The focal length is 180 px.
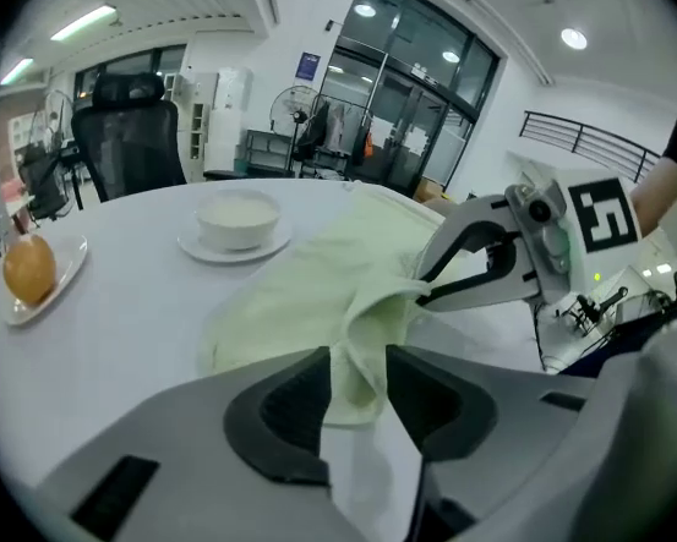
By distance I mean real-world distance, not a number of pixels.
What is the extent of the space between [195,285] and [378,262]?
0.23 meters

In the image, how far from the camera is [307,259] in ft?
0.77

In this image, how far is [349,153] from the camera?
3144 millimetres

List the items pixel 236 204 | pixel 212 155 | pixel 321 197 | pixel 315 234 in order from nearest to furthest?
1. pixel 236 204
2. pixel 315 234
3. pixel 321 197
4. pixel 212 155

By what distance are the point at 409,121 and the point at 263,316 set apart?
14.177 ft

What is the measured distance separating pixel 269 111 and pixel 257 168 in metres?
0.95

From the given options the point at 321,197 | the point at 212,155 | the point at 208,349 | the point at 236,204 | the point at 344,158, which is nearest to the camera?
the point at 208,349

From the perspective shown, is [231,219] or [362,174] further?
[362,174]

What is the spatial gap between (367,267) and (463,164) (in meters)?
4.82

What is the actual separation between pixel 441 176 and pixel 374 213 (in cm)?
462.8

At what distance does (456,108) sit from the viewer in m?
2.68

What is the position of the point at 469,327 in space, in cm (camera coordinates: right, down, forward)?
(17.7, 8.0, 21.2)

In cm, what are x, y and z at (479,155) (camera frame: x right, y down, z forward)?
(321.2, -264.1, 308.4)

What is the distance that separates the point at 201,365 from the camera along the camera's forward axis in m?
0.12

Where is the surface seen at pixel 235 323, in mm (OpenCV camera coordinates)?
(-89, 46, 149)

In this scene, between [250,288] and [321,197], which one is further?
[321,197]

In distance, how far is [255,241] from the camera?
20.2 cm

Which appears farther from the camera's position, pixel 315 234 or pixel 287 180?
pixel 287 180

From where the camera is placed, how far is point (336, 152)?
310.4 cm

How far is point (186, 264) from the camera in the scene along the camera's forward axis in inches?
6.97

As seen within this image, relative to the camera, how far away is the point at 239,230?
17.2 centimetres

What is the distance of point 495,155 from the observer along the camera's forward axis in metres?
3.08

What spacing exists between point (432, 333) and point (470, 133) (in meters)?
5.17
